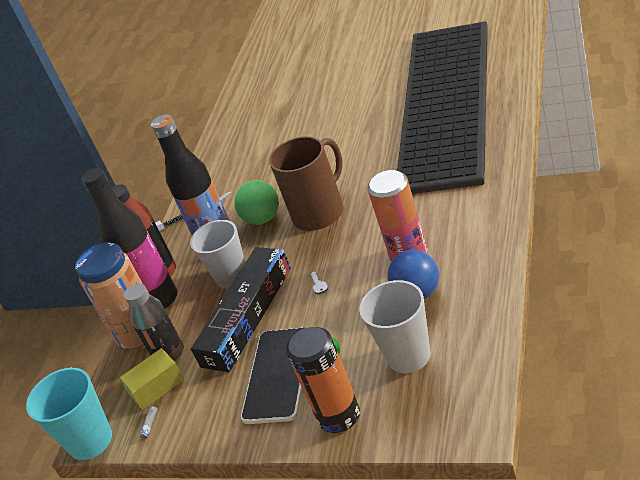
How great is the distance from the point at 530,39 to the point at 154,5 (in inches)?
113.40

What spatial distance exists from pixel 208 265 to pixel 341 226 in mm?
205

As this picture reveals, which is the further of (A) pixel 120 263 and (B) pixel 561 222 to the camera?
(B) pixel 561 222

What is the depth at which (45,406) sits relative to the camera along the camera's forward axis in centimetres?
127.3

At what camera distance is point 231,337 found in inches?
51.91

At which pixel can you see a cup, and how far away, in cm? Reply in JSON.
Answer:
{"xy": [402, 338], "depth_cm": 118.6}

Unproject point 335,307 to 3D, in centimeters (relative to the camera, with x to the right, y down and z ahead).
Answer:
(2.1, 9.0, 135.8)

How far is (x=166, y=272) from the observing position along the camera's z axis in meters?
1.45

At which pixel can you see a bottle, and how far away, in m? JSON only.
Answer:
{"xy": [129, 237], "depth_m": 1.369}

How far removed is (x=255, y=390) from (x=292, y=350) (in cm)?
16.8

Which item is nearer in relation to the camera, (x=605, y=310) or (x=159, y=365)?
(x=159, y=365)

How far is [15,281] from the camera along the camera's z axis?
2.90 meters

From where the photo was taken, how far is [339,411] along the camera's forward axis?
1.17 m

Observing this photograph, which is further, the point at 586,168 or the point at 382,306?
the point at 586,168

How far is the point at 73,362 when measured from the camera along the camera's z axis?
2755 mm

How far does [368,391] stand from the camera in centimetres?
123.3

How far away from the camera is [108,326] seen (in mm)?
1384

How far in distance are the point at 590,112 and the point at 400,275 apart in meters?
1.51

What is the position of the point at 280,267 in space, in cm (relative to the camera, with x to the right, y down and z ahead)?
(-5.5, 3.8, 141.5)
